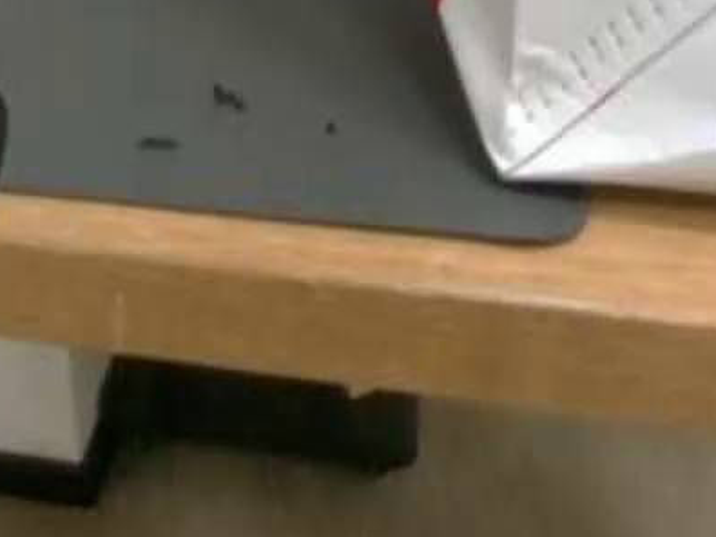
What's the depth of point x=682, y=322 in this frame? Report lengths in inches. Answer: 9 inches
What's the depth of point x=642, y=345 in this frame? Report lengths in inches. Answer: 9 inches
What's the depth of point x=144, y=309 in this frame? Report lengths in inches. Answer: 10 inches
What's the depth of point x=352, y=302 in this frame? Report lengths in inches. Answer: 9 inches
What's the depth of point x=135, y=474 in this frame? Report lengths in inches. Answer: 51 inches
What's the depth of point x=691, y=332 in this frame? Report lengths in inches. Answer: 9 inches
